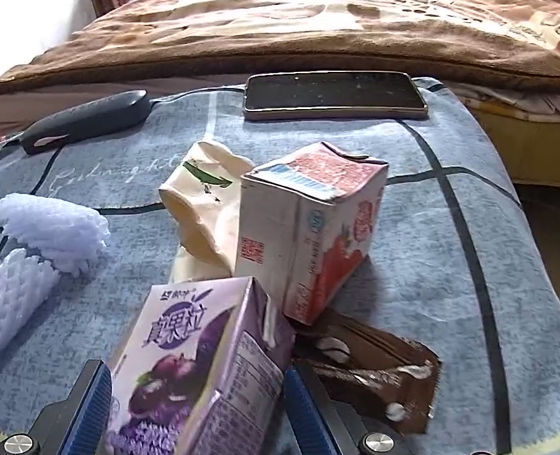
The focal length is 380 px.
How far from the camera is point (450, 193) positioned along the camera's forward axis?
0.207 m

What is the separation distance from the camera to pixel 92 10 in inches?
80.66

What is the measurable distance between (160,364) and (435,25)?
3.065 feet

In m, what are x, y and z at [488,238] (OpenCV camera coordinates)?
(0.112, 0.002, 0.182)

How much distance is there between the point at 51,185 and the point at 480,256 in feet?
1.030

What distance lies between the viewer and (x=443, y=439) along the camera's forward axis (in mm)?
120

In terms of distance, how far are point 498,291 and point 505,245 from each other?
3.1 cm

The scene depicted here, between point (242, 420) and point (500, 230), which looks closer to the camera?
point (242, 420)

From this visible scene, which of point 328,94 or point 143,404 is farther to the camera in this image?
point 328,94

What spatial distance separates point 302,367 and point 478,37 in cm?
87.8

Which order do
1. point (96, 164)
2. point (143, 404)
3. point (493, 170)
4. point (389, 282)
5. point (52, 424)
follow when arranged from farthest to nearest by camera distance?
point (96, 164) → point (493, 170) → point (389, 282) → point (143, 404) → point (52, 424)

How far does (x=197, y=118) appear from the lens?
32.0 cm

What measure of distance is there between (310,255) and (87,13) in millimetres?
2638

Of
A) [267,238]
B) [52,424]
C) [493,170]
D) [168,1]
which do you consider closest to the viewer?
[52,424]

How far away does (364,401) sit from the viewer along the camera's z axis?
11.9 cm

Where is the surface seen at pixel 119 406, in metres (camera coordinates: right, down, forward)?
(-0.048, 0.055, 0.100)

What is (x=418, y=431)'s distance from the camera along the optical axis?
0.105 metres

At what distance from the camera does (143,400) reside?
0.328ft

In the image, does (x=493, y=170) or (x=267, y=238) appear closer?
(x=267, y=238)

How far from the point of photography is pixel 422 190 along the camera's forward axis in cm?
21.5

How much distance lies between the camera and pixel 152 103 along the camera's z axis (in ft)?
1.153

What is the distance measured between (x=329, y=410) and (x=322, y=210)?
61 mm

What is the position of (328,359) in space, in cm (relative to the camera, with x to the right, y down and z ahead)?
(2.0, 4.9, 14.0)
